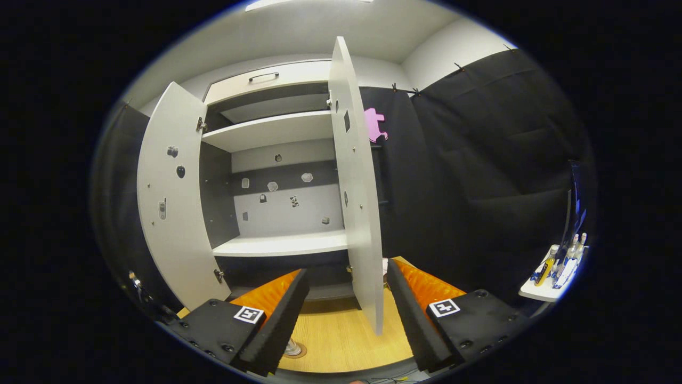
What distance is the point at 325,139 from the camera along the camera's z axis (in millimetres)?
775

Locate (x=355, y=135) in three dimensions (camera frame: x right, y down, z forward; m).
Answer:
(0.021, -0.104, 0.245)

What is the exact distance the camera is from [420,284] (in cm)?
9.7

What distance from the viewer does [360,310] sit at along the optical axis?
560 mm

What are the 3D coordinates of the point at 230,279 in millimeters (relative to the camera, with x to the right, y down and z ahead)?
(-462, 393, 514)

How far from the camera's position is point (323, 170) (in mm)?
784

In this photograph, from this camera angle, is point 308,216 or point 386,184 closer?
point 308,216

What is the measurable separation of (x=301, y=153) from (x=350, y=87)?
1.892 feet

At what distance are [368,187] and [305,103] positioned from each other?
2.108 feet

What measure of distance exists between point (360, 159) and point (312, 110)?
66.5 centimetres

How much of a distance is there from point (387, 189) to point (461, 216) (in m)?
0.55

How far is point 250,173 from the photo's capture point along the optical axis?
2.403 feet

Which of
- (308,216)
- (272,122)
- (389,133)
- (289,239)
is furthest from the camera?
(389,133)

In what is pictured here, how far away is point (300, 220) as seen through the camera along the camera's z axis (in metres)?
0.78

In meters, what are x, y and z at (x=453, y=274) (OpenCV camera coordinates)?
(0.818, 0.653, 0.921)

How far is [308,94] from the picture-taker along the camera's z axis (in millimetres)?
566

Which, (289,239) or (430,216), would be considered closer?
(289,239)

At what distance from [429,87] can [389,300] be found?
1565 mm

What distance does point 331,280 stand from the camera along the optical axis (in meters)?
0.64

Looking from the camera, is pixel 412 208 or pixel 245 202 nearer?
pixel 245 202

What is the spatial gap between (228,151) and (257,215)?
14.97 inches

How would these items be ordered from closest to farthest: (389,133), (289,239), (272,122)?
1. (272,122)
2. (289,239)
3. (389,133)

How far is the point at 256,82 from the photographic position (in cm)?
43.1
